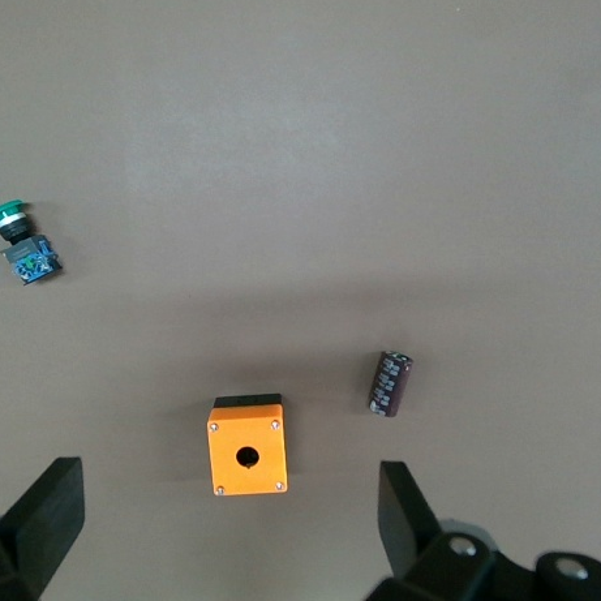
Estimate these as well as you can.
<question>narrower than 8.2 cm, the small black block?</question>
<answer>Yes.</answer>
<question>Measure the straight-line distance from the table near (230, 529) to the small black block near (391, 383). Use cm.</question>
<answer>~25.2 cm.</answer>
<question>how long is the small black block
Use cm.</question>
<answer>~6.8 cm.</answer>
